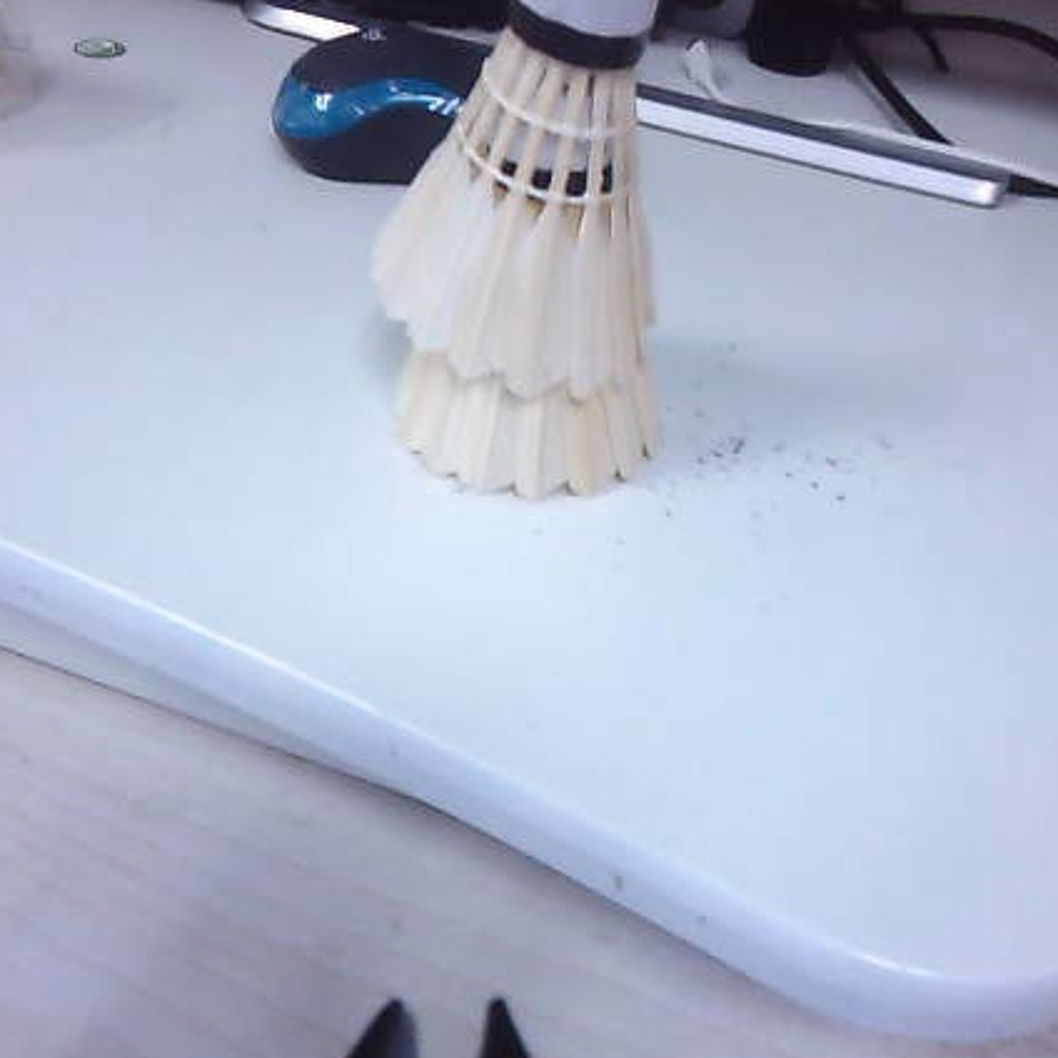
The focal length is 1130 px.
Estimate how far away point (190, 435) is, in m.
0.252
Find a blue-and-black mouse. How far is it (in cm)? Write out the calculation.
Pixel: (365, 103)
Opposite edges: (346, 178), (396, 29)
Apparent size = √((396 - 346)² + (178 - 29)²) = 157 px
Actual size ≈ 4.8 cm
Distance from the camera = focal length · actual size / apparent size = 1130 · 4.8 / 157 = 34.5 cm
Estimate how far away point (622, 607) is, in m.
0.224
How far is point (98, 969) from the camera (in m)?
0.219
